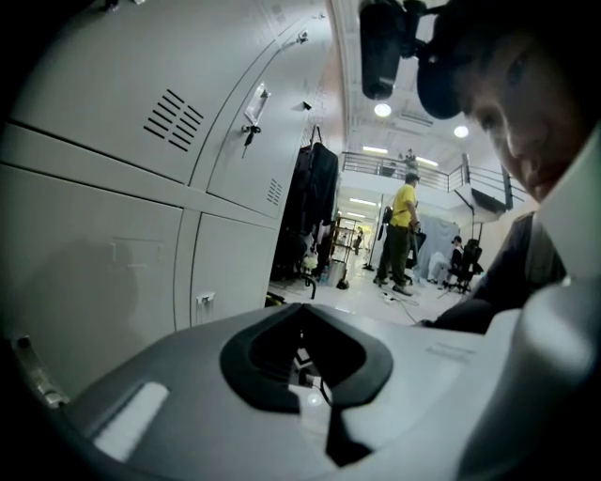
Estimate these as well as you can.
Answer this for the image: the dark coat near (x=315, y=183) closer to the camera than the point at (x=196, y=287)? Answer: No
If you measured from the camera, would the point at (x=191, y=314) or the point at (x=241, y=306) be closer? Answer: The point at (x=191, y=314)
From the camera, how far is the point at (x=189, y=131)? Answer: 13.2 centimetres
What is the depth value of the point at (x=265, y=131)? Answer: 27.7 centimetres
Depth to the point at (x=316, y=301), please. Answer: 104.5 centimetres
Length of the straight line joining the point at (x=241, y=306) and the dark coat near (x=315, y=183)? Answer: 94.9 centimetres
